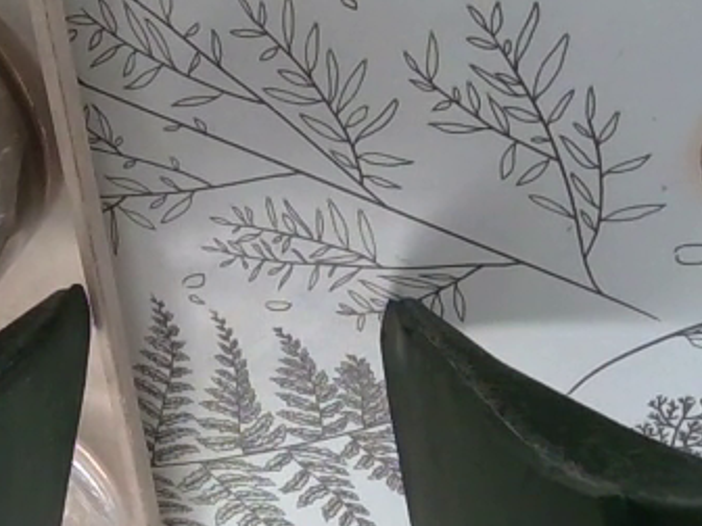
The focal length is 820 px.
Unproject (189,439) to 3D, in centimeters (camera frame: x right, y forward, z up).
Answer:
(-3.5, 17.9, -3.8)

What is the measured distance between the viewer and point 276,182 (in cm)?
14.4

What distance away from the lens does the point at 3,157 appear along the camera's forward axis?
13.8cm

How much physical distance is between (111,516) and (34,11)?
0.111m

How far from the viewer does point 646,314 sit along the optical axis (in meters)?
0.144

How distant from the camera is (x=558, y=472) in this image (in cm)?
7.4

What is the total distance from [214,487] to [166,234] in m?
0.064

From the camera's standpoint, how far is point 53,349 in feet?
0.392

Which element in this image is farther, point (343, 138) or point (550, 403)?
point (343, 138)

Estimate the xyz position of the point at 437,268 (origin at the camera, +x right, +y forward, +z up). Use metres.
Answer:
(0.015, 0.147, -0.001)

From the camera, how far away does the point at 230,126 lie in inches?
5.51

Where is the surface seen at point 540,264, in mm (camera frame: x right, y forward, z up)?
(31, 143, 0)

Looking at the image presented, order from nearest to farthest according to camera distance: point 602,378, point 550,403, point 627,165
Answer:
point 550,403
point 627,165
point 602,378

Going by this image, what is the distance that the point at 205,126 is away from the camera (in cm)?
14.1

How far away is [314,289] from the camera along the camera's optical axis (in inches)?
6.05

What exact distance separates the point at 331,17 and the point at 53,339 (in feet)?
0.215

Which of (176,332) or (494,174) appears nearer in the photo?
(494,174)

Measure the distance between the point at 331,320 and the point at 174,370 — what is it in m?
0.037

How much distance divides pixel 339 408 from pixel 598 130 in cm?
7.3

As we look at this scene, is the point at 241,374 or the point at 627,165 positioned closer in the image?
the point at 627,165

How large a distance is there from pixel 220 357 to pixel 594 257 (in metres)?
0.073

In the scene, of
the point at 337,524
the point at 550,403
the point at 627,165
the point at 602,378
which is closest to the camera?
the point at 550,403

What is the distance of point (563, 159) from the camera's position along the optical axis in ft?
0.437
